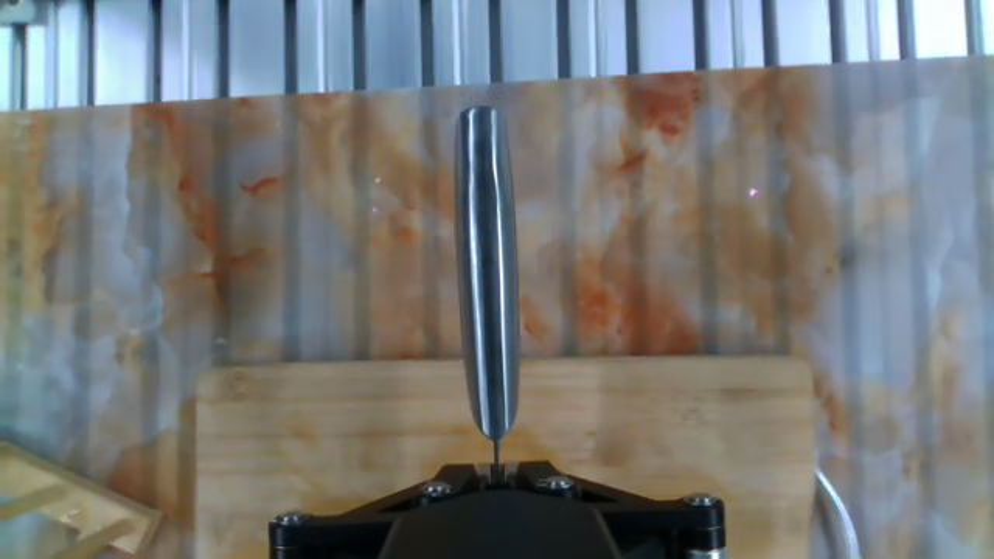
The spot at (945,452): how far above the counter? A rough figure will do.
0 centimetres

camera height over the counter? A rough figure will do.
40 centimetres

